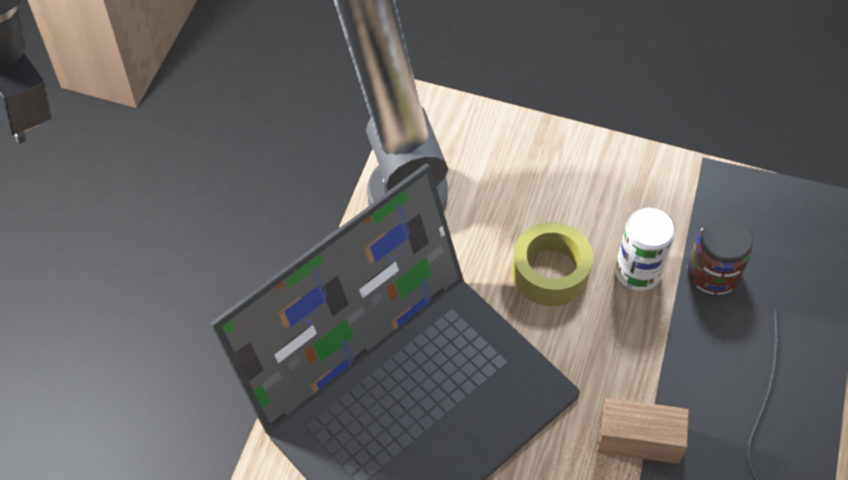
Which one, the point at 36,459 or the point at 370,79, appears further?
the point at 36,459

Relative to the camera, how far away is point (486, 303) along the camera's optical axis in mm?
1781

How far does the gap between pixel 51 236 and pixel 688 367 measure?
1.402 metres

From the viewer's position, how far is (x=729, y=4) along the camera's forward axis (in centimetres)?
290.8

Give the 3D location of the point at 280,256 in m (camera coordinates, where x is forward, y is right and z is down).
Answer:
(2.550, -0.287, 0.033)

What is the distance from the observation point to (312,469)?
165.1cm

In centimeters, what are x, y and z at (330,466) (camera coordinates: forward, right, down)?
(165.3, -12.1, 29.4)

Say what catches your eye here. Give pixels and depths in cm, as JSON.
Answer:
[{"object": "laptop", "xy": [388, 354], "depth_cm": 173.9}, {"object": "can", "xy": [644, 249], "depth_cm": 170.9}]

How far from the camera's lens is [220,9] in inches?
114.00

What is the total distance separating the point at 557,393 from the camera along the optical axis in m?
1.708

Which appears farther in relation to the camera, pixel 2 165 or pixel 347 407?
pixel 2 165

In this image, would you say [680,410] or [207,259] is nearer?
[680,410]

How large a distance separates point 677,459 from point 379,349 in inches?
16.63

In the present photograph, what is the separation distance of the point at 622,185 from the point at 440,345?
38.8cm

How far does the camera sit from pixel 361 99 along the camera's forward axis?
2760 millimetres

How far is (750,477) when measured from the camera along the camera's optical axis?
1658mm

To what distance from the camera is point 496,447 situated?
1.667 meters

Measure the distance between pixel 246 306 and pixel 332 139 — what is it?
1.187 m
